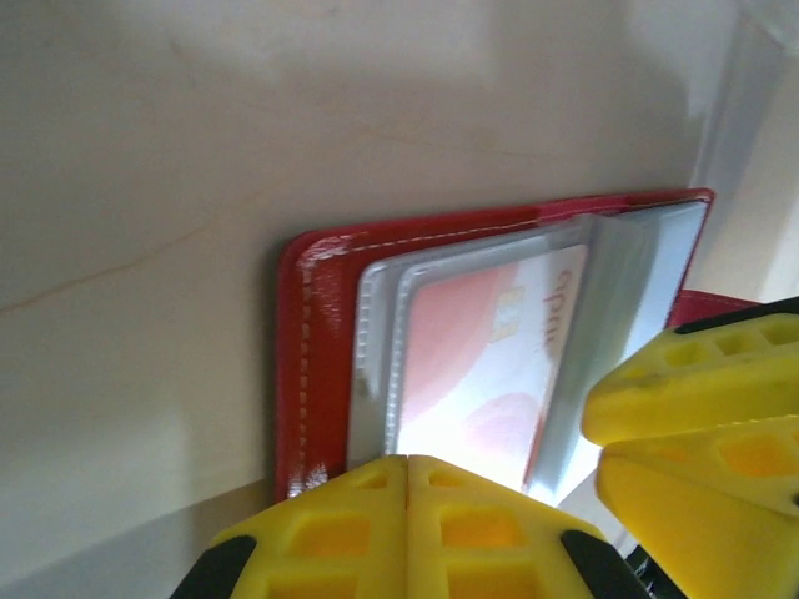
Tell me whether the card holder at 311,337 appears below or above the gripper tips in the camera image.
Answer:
above
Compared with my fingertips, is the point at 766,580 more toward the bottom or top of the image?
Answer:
bottom
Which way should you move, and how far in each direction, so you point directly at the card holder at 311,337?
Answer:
1.5 cm to the left, 3.6 cm up
